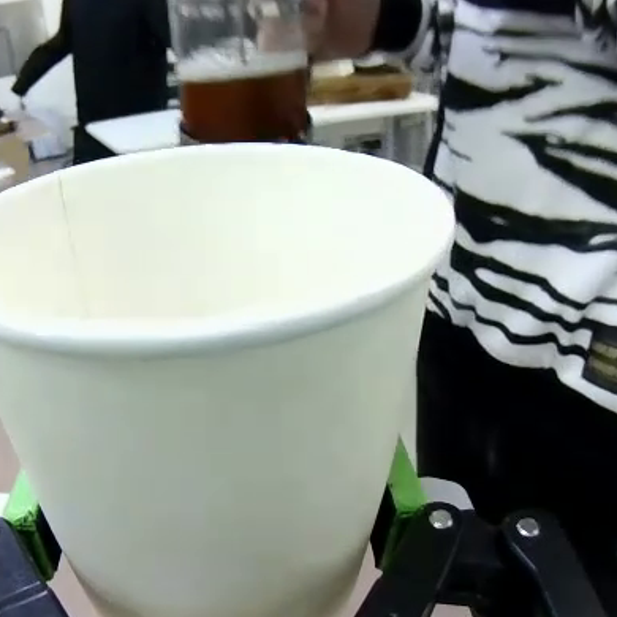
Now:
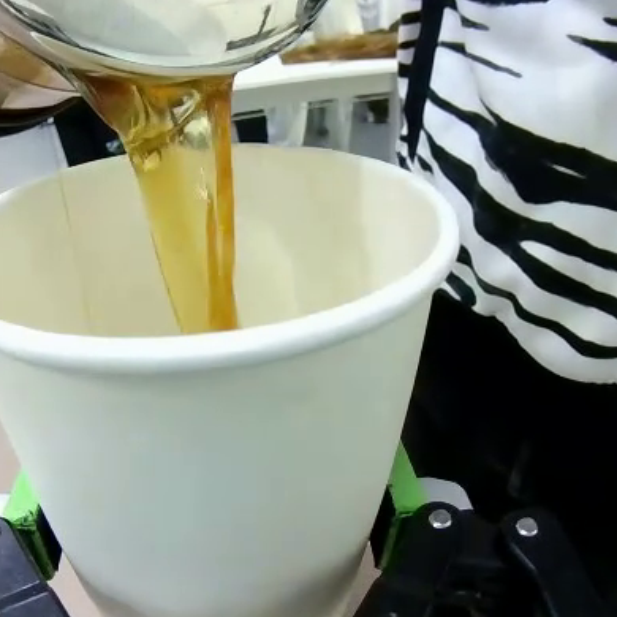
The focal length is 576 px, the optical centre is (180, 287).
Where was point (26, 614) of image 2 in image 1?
on the gripper
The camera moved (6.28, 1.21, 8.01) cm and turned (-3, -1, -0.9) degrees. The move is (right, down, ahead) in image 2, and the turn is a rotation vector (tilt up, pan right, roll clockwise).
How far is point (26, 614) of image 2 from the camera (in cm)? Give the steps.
Match in image 1: it moves with the camera, so can't triangulate
Depth ≈ 7.7 cm
